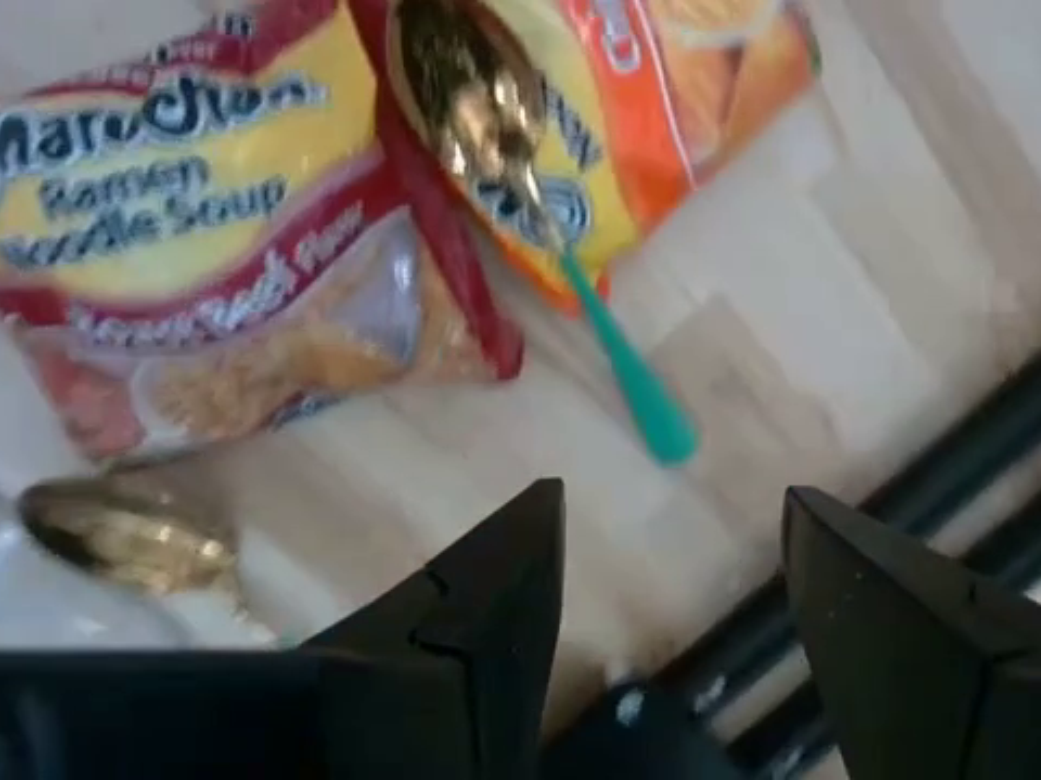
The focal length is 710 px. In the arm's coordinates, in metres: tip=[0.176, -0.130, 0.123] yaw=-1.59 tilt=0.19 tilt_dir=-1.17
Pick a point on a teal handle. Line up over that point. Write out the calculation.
Teal handle: pixel (567, 258)
Where the gripper would land: (570, 335)
Gap right in the image: about -0.004 m
Gap up in the image: about 0.028 m
Image right, in the arm's axes = (cos(yaw), sin(yaw)) = (cos(-1.59), sin(-1.59)) = (-0.019, -1.000)
Image up, in the arm's axes = (-sin(yaw), cos(yaw)) = (1.000, -0.019)
Move = gap right * image right + gap up * image up = -0.004 * (-0.019, -1.000) + 0.028 * (1.000, -0.019) = (0.028, 0.003) m
Target = tip + move = (0.176, -0.130) + (0.028, 0.003) = (0.204, -0.127) m
Length of the move = sqrt(0.028^2 + 0.003^2) = 0.028 m
Lined up before the move (within 0.02 m)? 0.028 >= 0.02, so no
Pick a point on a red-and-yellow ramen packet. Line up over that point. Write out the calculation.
Red-and-yellow ramen packet: pixel (202, 217)
Where the gripper would land: (570, 335)
Gap right in the image: about -0.094 m
Gap up in the image: about 0.042 m
Image right, in the arm's axes = (cos(yaw), sin(yaw)) = (cos(-1.59), sin(-1.59)) = (-0.019, -1.000)
Image up, in the arm's axes = (-sin(yaw), cos(yaw)) = (1.000, -0.019)
Move = gap right * image right + gap up * image up = -0.094 * (-0.019, -1.000) + 0.042 * (1.000, -0.019) = (0.044, 0.093) m
Target = tip + move = (0.176, -0.130) + (0.044, 0.093) = (0.220, -0.037) m
Length of the move = sqrt(0.044^2 + 0.093^2) = 0.103 m
Lined up before the move (within 0.02 m)? 0.103 >= 0.02, so no
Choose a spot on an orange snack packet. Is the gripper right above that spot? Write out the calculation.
Orange snack packet: pixel (675, 63)
Where the gripper would land: (570, 335)
Gap right in the image: about 0.025 m
Gap up in the image: about 0.082 m
Image right, in the arm's axes = (cos(yaw), sin(yaw)) = (cos(-1.59), sin(-1.59)) = (-0.019, -1.000)
Image up, in the arm's axes = (-sin(yaw), cos(yaw)) = (1.000, -0.019)
Move = gap right * image right + gap up * image up = 0.025 * (-0.019, -1.000) + 0.082 * (1.000, -0.019) = (0.082, -0.027) m
Target = tip + move = (0.176, -0.130) + (0.082, -0.027) = (0.258, -0.157) m
Length of the move = sqrt(0.082^2 + (-0.027)^2) = 0.086 m
Lined up (within 0.02 m)? 0.086 >= 0.02, so no
